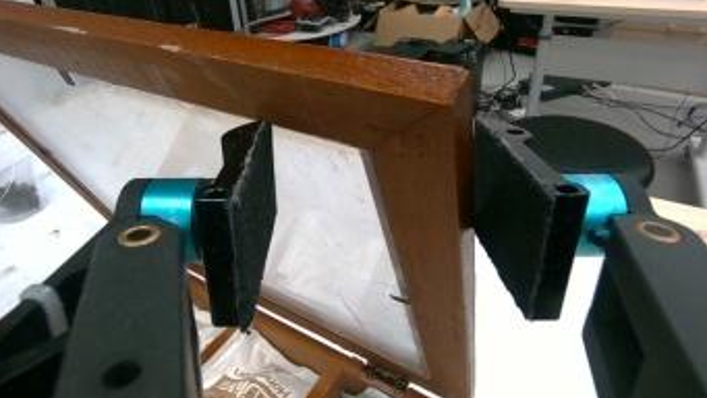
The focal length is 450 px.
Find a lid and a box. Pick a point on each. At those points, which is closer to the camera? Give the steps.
Lid: pixel (370, 253), depth ≈ 13.9 cm
Box: pixel (417, 19), depth ≈ 253.6 cm
Comparison: 13.9 < 253.6
Closer: lid
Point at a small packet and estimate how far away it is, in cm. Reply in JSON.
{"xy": [258, 386], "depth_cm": 22.8}
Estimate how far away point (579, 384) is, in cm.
26.8
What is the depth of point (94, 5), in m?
1.220
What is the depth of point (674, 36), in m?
1.773
